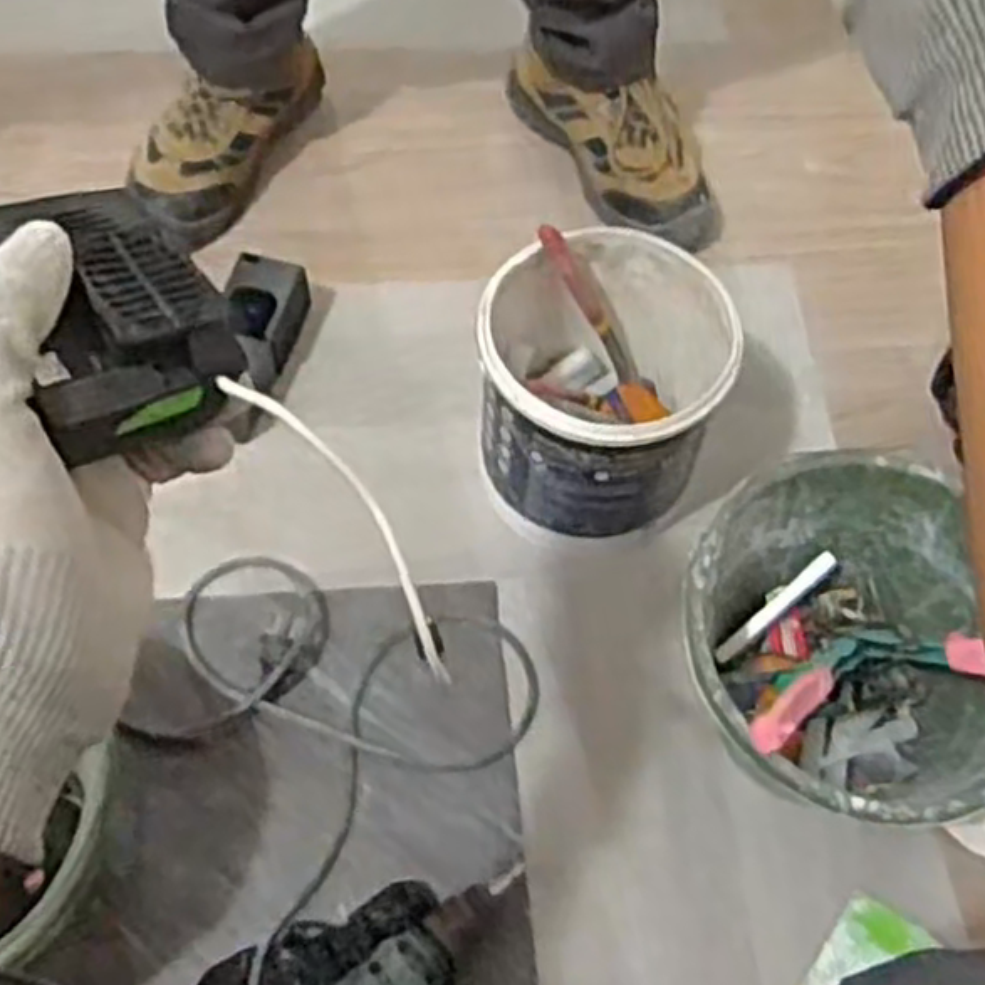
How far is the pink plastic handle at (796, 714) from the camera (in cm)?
73.6
